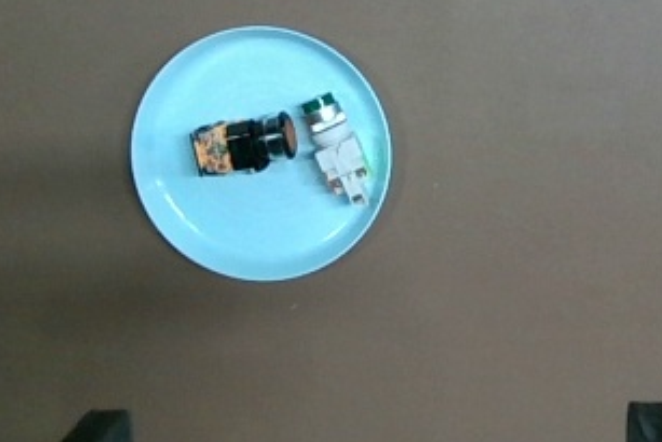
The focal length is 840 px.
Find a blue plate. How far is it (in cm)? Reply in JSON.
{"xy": [205, 229], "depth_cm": 61.4}
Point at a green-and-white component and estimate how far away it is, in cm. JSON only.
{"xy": [335, 160], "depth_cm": 58.0}
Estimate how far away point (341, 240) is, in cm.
61.0
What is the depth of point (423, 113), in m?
0.61
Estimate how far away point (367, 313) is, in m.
0.63
